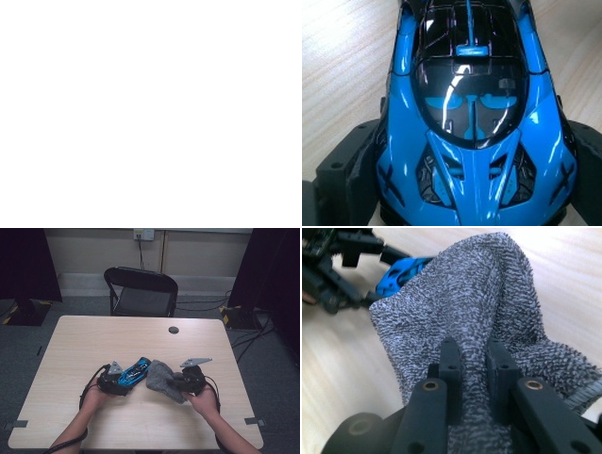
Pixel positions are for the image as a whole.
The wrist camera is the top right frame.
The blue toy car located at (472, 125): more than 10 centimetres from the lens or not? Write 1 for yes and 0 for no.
0
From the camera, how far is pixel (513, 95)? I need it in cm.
Approximately 8.1 centimetres
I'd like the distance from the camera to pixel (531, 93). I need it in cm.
Approximately 8.5 centimetres
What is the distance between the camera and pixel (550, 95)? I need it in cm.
Approximately 8.4 centimetres
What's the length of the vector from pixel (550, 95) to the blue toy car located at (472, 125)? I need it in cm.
Approximately 2.9 centimetres
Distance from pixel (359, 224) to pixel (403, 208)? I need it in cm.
Approximately 1.2 centimetres
